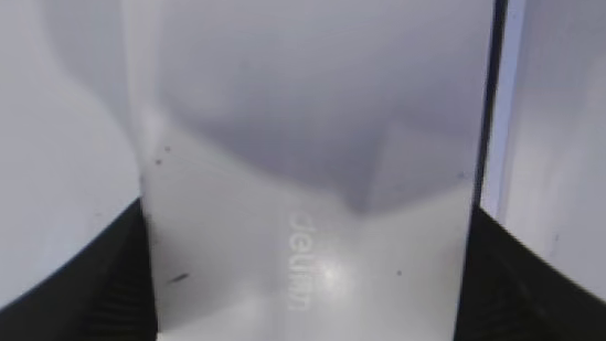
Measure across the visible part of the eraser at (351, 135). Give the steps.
True size ≈ 6.0 cm
Edge pixels: (137, 135), (479, 135)
Size in pixels = 479 − 137 = 342 px
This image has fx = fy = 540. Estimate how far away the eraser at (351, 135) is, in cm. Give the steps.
Depth = focal length × true size ÷ size in pixels = 540 × 6.0 ÷ 342 = 9.5 cm
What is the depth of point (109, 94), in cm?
12.6
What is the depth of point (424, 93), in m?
0.091
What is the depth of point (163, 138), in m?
0.095
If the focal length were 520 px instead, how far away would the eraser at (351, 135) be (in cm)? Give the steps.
Depth = focal length × true size ÷ size in pixels = 520 × 6.0 ÷ 342 = 9.1 cm
